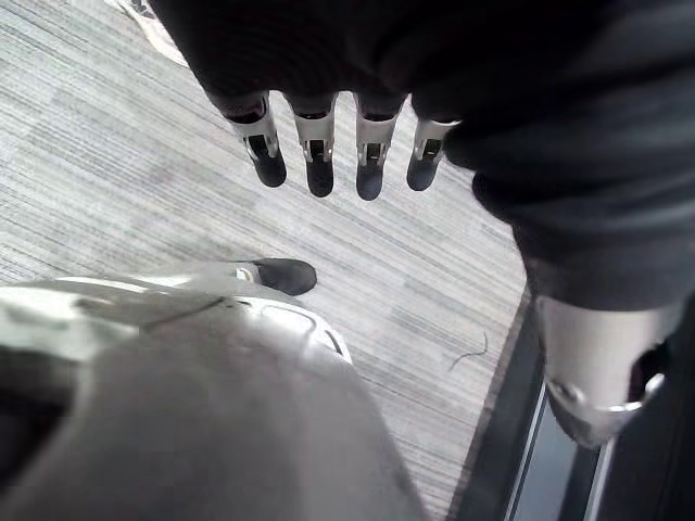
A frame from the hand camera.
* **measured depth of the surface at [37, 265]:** 48.5 cm
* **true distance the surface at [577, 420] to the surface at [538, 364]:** 58.1 cm
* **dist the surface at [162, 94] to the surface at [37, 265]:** 32.8 cm
